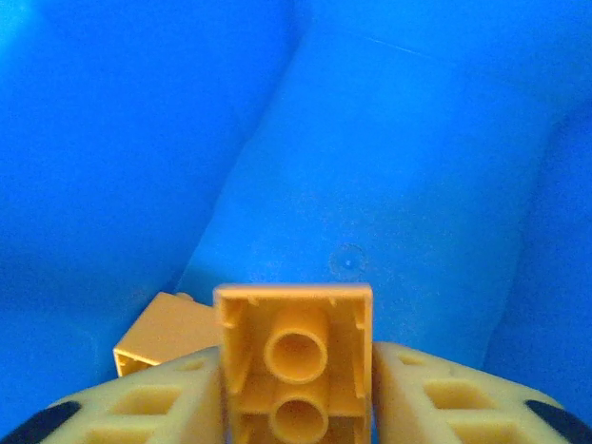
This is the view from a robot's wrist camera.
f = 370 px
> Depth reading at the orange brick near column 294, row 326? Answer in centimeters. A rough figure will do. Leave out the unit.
8
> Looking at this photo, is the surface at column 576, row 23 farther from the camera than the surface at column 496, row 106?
No.
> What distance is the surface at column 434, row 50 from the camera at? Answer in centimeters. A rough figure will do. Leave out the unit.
17
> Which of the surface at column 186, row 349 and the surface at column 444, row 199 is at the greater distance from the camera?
surface at column 444, row 199
